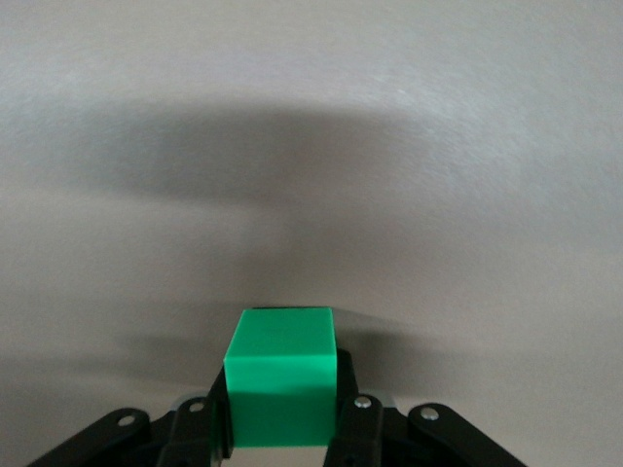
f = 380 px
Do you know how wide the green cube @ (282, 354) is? 3.4 cm.
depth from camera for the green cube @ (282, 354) 11.7 cm.
